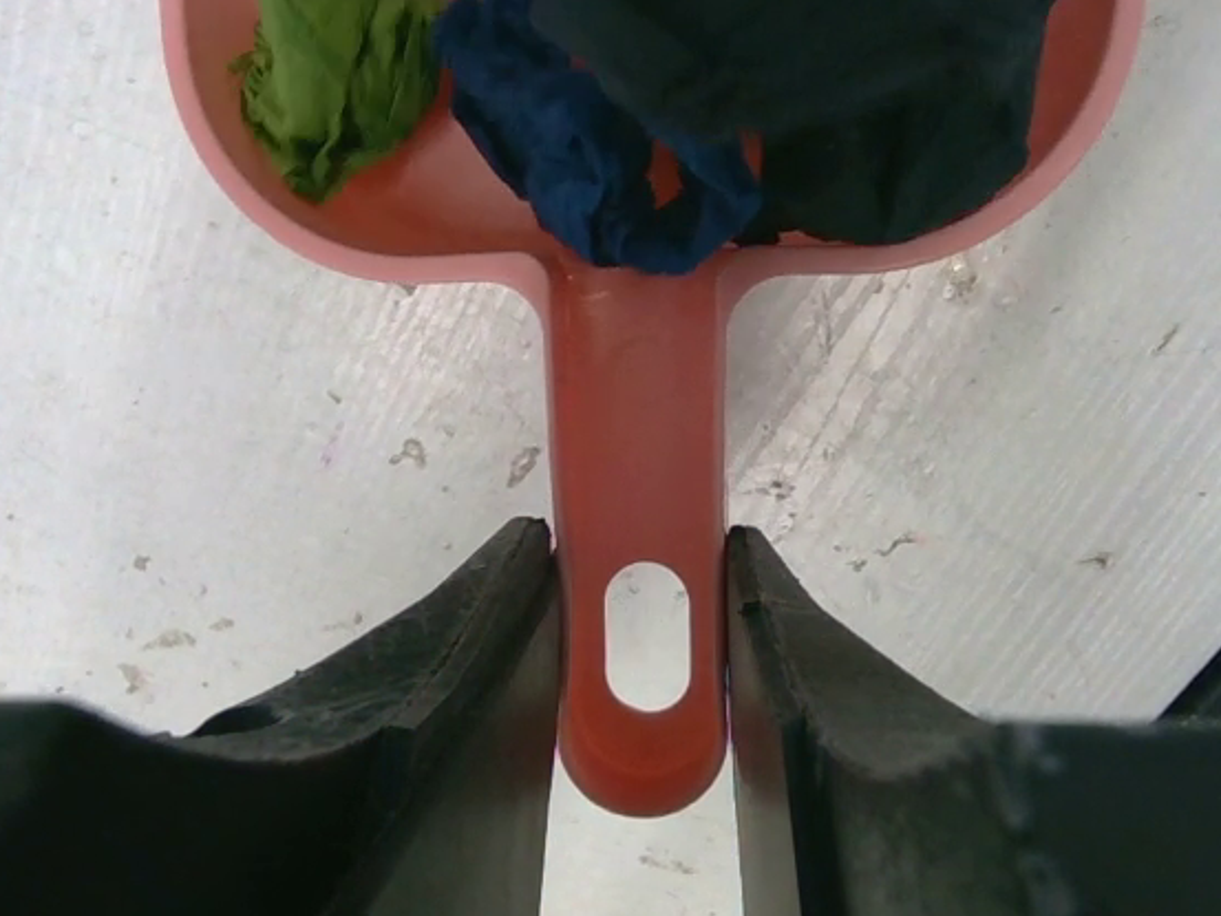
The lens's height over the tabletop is 0.184 meters.
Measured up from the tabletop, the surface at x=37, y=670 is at 0.000 meters.
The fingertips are 0.052 meters off the tabletop.
